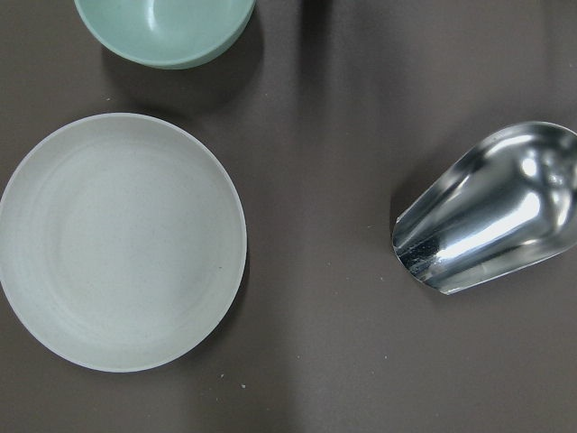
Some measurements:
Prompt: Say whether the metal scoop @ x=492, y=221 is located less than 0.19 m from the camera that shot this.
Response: no

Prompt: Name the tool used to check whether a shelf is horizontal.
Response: A spirit level

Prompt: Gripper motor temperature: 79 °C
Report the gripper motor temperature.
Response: 79 °C

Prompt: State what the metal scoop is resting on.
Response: The metal scoop is resting on a dark, flat surface.

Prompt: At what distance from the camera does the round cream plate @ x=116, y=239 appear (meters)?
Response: 0.347

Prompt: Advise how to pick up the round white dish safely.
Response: Grip it gently by the rim and keep it level while lifting.

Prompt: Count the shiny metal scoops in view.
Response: There is one shiny metal scoop.

